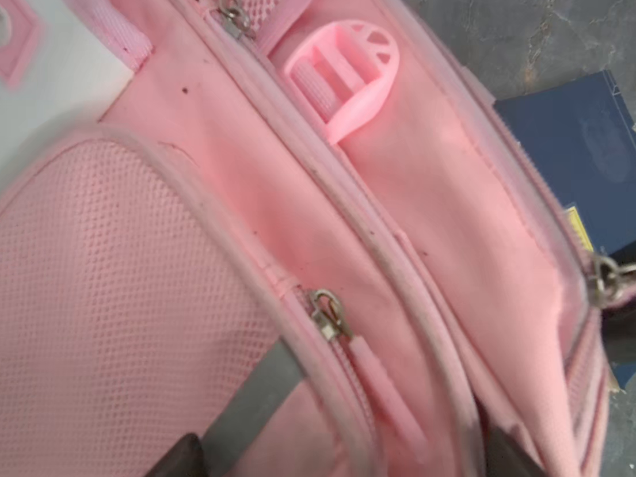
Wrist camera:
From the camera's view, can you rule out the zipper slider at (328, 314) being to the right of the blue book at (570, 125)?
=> yes
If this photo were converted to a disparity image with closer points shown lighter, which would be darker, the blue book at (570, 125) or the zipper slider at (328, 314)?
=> the blue book
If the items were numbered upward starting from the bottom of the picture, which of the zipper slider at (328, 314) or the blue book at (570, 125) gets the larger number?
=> the blue book
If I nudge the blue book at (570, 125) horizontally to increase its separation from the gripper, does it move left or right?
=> right
